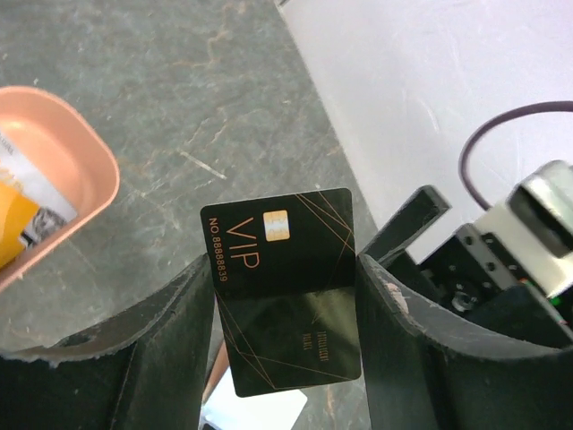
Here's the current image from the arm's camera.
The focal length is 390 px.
- distance from camera to the spot at <459, 338> in mm? Number only.
= 72
- distance from camera to the spot at <405, 242> in mm? Number only.
= 247
- distance from camera to the spot at <179, 326> in mm? Number only.
= 94
